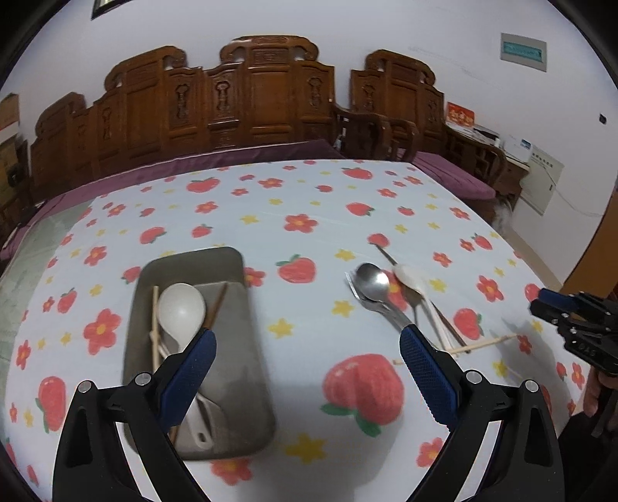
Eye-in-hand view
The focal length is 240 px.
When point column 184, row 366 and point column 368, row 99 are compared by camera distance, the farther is point column 368, row 99.
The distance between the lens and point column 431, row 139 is one thousand two hundred seventy millimetres.
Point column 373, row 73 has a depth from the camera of one thousand nineteen millimetres.
